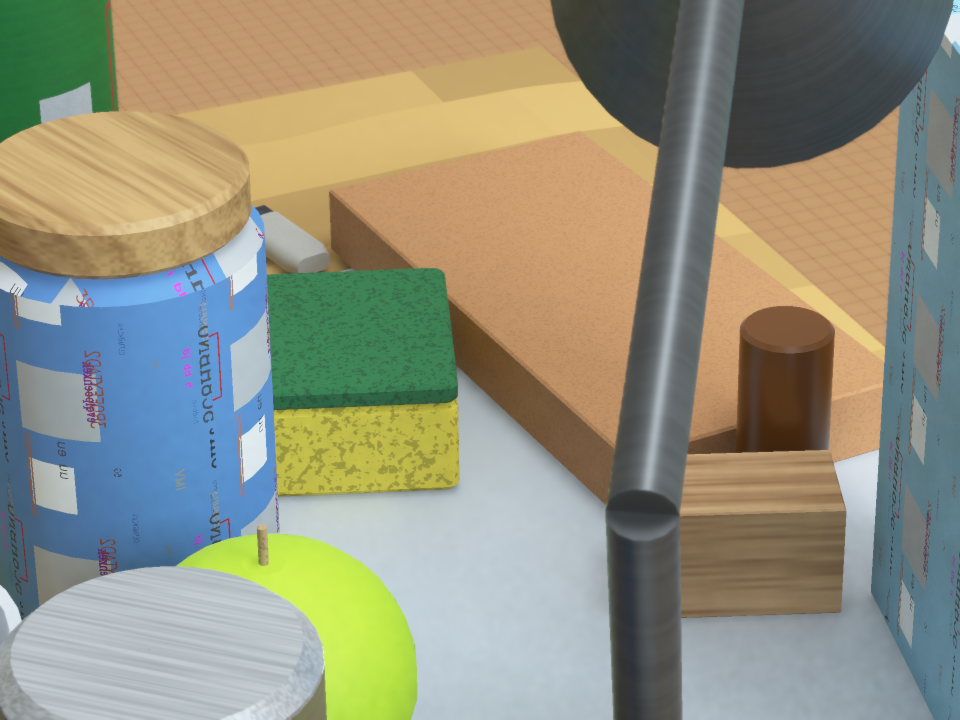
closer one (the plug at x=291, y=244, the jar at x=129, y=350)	The jar.
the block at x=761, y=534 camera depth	84.0 cm.
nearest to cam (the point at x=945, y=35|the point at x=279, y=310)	The point at x=945, y=35.
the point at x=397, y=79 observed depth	116.9 cm.
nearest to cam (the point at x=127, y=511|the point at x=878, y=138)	The point at x=127, y=511.
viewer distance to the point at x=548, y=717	81.3 cm.
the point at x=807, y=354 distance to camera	85.8 cm.
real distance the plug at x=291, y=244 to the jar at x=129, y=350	26.0 cm.
